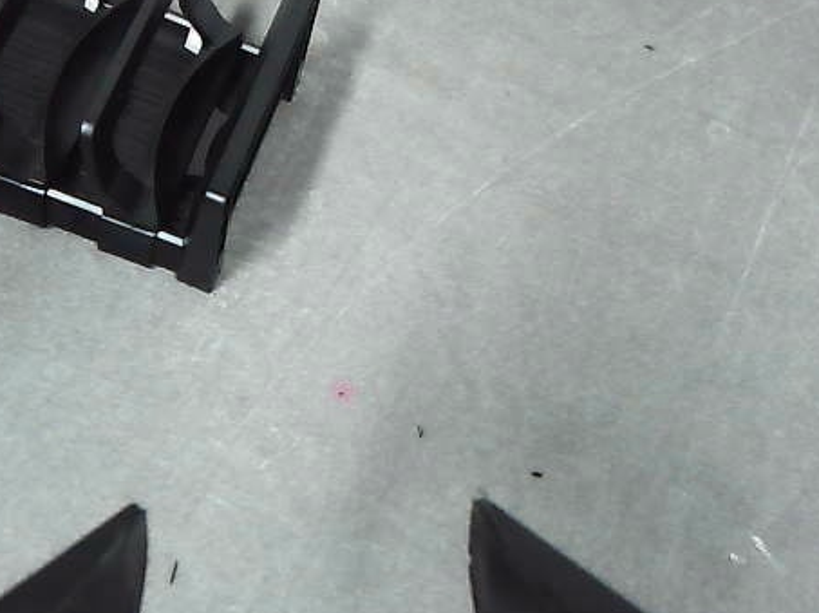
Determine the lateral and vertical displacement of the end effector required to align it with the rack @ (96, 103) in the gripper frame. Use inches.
The gripper should go 2.9 inches left and 1.7 inches up.
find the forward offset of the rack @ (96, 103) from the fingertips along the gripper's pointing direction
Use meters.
Looks like 0.186 meters.
